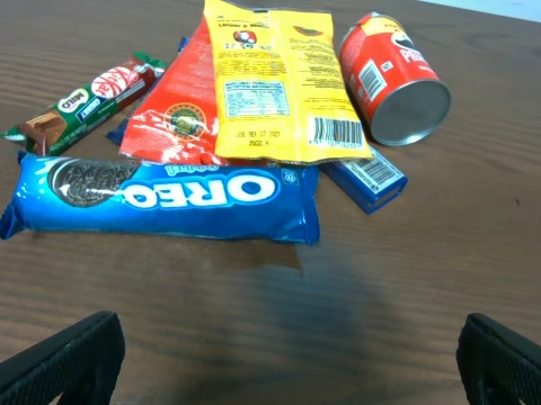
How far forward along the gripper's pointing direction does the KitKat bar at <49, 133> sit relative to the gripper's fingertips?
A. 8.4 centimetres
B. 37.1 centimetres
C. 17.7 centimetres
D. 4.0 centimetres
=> C
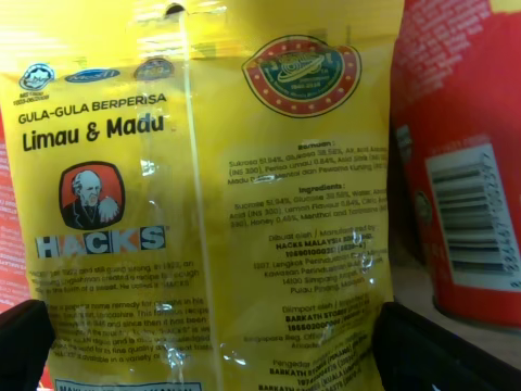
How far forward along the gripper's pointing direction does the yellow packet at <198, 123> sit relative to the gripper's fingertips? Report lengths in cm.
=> 1.3 centimetres
